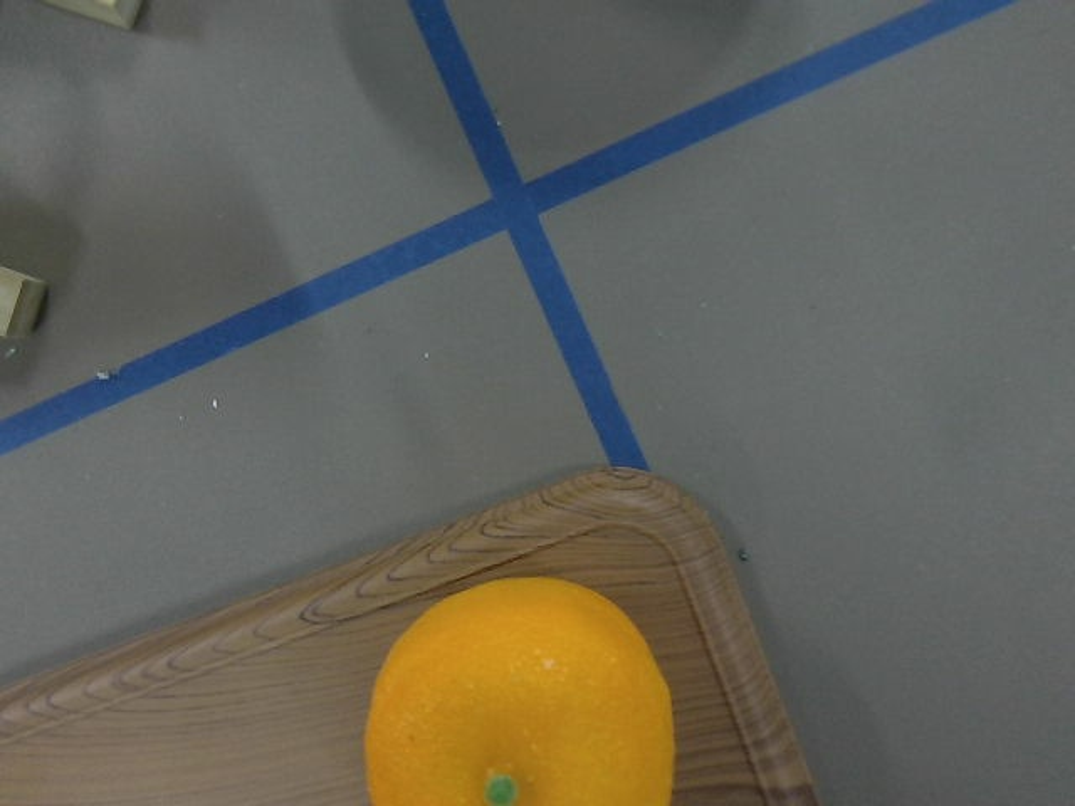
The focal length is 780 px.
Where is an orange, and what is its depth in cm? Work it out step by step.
Location: (521, 696)
Edges: (373, 691), (667, 691)
Apparent size = 667 - 373 = 294 px
True size ≈ 6.8 cm
Distance from the camera = focal length · true size / apparent size = 780 · 6.8 / 294 = 18.0 cm
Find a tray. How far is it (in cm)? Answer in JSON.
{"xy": [232, 706], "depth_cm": 22.3}
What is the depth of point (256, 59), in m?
0.237
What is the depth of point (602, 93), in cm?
23.1
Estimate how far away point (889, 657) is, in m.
0.226
